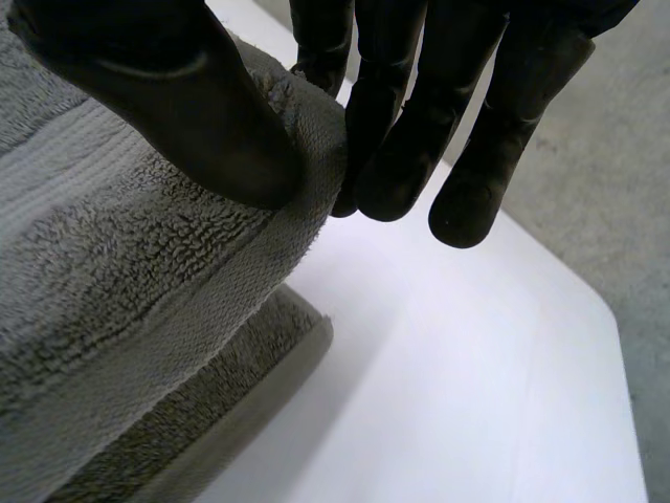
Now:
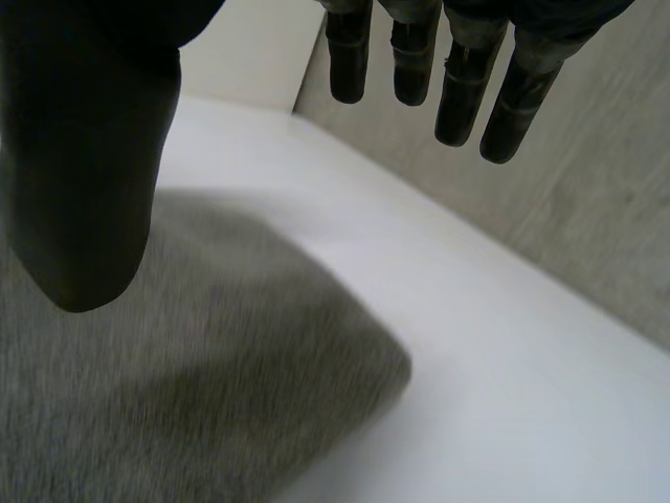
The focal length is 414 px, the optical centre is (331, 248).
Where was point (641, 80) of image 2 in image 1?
out of view
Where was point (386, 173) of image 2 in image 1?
out of view
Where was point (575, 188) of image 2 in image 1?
out of view
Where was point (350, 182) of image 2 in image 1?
out of view
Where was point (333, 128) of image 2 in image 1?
out of view
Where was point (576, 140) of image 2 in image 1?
out of view
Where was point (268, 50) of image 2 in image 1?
out of view
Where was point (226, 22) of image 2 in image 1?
out of view
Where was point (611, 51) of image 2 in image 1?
out of view
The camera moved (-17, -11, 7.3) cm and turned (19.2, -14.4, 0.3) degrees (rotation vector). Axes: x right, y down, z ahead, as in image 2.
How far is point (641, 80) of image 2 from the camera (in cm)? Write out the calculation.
In image 1: out of view, so can't triangulate
Estimated depth: about 53.7 cm
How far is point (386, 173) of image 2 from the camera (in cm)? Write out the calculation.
In image 1: out of view, so can't triangulate
Estimated depth: about 78.9 cm
